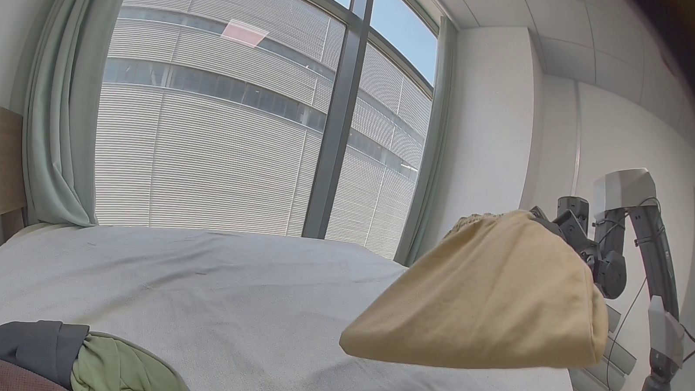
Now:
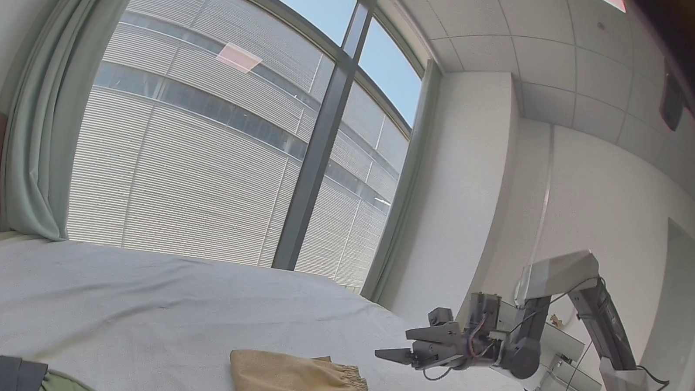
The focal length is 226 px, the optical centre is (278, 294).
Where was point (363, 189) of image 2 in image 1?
[387, 156]
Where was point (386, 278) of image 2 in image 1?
[418, 246]
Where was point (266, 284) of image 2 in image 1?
[299, 252]
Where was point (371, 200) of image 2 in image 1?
[397, 168]
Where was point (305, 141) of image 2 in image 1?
[323, 111]
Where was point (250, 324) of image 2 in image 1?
[287, 287]
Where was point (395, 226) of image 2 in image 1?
[424, 192]
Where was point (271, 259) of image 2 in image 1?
[299, 233]
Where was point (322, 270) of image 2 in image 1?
[351, 241]
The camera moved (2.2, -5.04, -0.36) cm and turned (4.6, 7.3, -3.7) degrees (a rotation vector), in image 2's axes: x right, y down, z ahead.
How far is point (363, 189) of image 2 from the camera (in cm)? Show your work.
Same point in image 1: (387, 156)
Lens distortion: too large to triangulate
Depth ≈ 175.1 cm
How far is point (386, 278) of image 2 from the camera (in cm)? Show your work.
Same point in image 1: (418, 246)
Lens distortion: too large to triangulate
Depth ≈ 200.4 cm
